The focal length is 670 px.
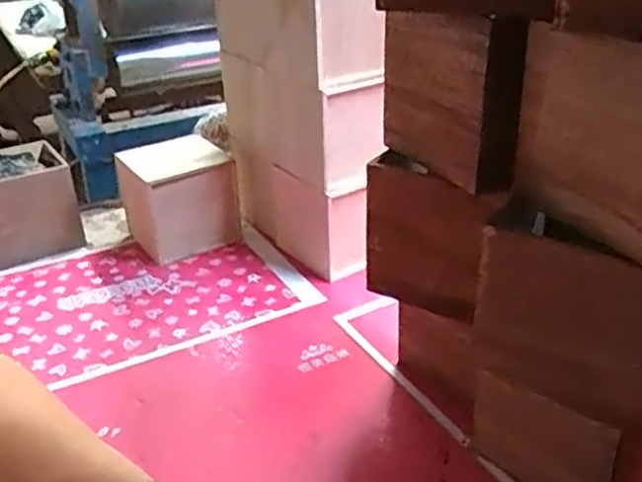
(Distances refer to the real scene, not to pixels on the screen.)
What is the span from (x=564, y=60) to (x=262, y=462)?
1.363ft

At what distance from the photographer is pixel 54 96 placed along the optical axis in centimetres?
121.4

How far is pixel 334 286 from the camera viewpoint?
84.5 cm

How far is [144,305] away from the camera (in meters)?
0.820

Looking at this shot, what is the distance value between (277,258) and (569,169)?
0.538 metres

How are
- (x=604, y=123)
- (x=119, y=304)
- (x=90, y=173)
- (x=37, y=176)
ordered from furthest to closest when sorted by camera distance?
1. (x=90, y=173)
2. (x=37, y=176)
3. (x=119, y=304)
4. (x=604, y=123)

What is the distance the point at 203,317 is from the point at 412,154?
36.7cm

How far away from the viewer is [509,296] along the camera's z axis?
0.469 m

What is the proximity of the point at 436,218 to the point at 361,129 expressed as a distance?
0.252m

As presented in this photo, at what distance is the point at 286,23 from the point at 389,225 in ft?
0.913

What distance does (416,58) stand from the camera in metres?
0.490

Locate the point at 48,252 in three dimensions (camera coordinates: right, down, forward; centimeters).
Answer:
(-37.5, 1.6, 92.3)

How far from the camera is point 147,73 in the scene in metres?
1.263

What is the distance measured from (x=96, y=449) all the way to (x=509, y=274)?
0.285 meters

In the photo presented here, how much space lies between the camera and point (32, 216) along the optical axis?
3.013 ft

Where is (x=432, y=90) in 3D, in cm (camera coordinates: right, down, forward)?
(8.1, -11.0, 48.9)

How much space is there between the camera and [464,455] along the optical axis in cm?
60.2

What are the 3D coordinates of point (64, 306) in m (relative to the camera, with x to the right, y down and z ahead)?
(-0.314, 0.080, 0.820)

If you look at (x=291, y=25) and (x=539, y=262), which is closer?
(x=539, y=262)

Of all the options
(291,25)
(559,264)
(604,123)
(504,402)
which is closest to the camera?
(604,123)

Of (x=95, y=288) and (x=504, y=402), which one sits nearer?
(x=504, y=402)

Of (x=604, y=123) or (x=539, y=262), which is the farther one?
(x=539, y=262)

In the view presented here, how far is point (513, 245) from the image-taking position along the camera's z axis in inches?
17.71
